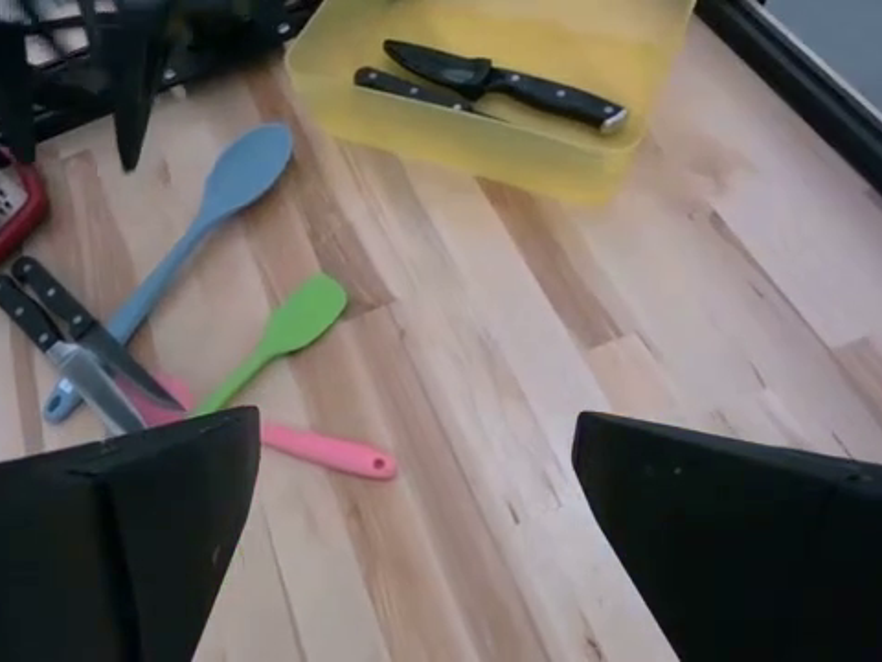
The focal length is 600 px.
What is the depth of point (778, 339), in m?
0.359
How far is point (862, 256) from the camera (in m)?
0.372
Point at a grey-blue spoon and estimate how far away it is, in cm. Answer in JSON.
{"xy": [254, 159], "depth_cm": 46.1}
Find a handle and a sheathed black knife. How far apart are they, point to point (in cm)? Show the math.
Handle: at (17, 304), depth ≈ 43.6 cm
Sheathed black knife: at (465, 74), depth ≈ 46.5 cm
Difference in the image plane ≈ 38.0 cm
Depth difference = 46.5 - 43.6 = 2.9 cm
Total distance = √(difference in the image plane² + depth difference²) = √(38.0² + 2.9²) = 38.1 cm
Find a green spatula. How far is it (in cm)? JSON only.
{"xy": [311, 309], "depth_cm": 41.3}
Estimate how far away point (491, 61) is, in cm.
48.8
